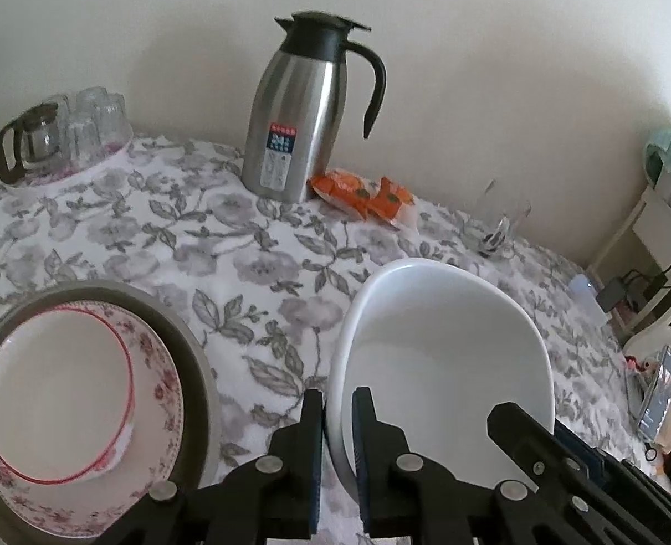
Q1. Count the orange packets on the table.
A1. There are two orange packets.

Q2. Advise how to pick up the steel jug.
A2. Grip its handle and keep it upright.

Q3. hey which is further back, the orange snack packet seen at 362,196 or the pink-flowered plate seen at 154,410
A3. orange snack packet

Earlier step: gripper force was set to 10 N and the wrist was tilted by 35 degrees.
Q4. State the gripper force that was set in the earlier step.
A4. The gripper force was set to 10 N.

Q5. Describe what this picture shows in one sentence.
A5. A black gripper holds a white bowl by its rim above a table with a floral cloth, with other dishes, glassware and a steel jug around it.

